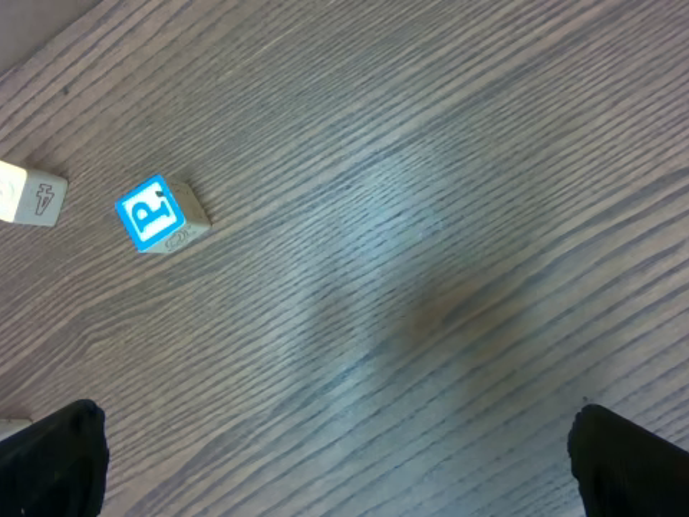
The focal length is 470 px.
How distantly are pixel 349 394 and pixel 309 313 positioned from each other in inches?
1.88

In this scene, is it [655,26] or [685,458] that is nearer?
[685,458]

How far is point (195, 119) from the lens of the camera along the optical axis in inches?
10.35

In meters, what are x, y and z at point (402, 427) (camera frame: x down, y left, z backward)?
(0.088, -0.031, -0.244)

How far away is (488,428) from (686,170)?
0.525 ft

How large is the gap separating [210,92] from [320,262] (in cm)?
11.5

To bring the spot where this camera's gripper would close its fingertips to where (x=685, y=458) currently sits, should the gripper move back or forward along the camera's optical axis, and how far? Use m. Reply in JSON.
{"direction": "back", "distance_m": 0.025}

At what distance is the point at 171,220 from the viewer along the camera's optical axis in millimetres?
233

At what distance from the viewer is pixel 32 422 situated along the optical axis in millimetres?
279

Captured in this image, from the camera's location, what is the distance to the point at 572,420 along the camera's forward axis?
0.755ft

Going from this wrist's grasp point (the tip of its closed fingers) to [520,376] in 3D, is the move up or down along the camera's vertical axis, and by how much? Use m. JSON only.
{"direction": "down", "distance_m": 0.025}

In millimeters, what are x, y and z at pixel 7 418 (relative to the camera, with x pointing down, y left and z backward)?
(97, 204, -282)

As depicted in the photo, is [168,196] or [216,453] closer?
[168,196]

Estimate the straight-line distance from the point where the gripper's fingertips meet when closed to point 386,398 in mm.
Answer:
157

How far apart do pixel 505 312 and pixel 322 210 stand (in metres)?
0.11

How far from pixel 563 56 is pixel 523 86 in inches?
0.96

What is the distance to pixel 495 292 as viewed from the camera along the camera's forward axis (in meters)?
0.24

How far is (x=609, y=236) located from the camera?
0.23m

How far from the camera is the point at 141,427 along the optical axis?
0.879 feet

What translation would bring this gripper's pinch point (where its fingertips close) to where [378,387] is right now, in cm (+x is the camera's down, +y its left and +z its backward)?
(3.3, -1.7, -15.1)

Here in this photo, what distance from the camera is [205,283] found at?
0.26 metres

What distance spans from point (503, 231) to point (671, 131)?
93mm

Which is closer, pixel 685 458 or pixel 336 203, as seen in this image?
pixel 685 458

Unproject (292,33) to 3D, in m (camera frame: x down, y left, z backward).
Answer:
(-0.123, 0.029, -0.254)

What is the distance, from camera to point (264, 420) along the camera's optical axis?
256 mm
